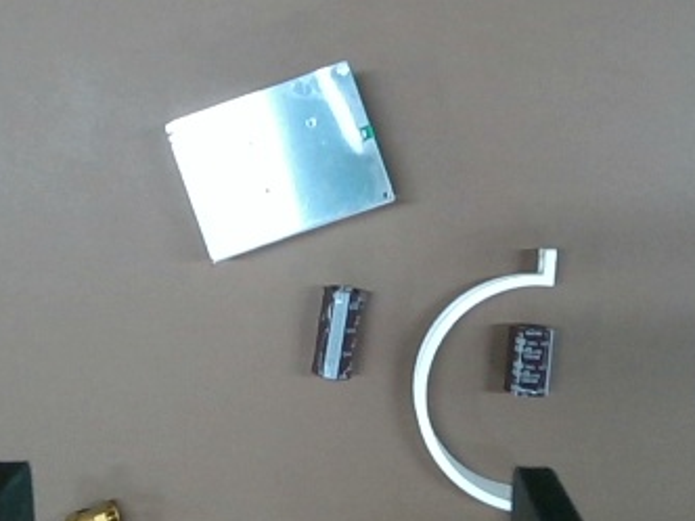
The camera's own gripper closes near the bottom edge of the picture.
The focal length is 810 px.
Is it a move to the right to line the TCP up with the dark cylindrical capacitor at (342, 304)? Yes
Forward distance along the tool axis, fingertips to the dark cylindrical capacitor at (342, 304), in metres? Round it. 0.39 m
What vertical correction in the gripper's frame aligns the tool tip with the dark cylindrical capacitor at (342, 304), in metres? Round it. Down by 0.04 m
